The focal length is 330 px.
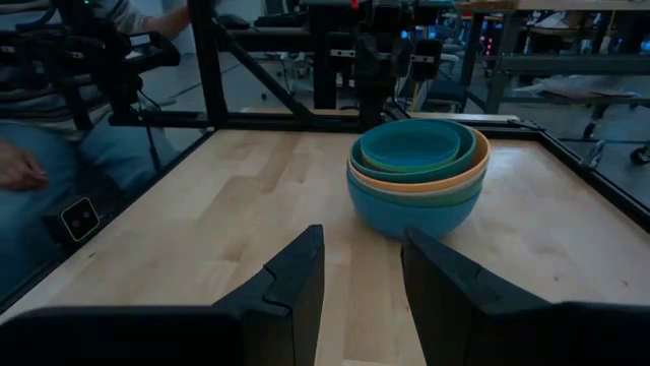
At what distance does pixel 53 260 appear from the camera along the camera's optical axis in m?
0.38

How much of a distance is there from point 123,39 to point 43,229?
0.50 m

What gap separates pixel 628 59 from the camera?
2040mm

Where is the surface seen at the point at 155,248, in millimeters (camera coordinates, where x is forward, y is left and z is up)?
(406, 212, -80)

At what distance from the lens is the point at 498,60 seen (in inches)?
81.35

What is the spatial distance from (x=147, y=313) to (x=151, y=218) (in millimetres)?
486

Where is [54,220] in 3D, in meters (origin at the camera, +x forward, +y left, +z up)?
(0.383, 0.320, -0.042)

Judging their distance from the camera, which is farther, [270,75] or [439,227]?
[270,75]

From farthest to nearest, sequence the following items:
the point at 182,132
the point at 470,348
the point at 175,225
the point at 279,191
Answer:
the point at 182,132
the point at 279,191
the point at 175,225
the point at 470,348

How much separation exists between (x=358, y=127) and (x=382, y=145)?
32.1 cm

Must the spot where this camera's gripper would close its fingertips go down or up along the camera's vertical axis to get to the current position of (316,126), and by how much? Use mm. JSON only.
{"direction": "up", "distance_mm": 152}

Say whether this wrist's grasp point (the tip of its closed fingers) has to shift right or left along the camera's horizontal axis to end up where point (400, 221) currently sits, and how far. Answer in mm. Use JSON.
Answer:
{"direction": "right", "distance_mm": 75}

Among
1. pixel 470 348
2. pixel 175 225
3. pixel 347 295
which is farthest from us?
pixel 175 225

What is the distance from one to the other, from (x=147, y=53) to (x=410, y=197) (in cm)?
82.5

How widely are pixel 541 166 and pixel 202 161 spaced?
25.24 inches

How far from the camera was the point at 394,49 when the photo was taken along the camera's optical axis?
53.2 cm

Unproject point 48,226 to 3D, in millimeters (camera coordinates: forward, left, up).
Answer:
(385, 330, -50)

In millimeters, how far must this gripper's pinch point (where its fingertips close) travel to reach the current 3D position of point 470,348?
53

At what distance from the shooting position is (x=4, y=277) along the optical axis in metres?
0.37

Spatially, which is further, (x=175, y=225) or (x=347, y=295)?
(x=175, y=225)

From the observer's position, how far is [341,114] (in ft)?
2.86

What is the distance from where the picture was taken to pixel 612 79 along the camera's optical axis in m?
2.45

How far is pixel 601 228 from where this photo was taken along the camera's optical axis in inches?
17.24

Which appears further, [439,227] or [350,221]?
[350,221]

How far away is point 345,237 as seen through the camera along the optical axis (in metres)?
0.42

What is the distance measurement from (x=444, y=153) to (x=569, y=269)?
19.2 cm

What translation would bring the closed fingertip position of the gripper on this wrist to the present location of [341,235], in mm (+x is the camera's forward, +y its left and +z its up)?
(319, -9, -48)
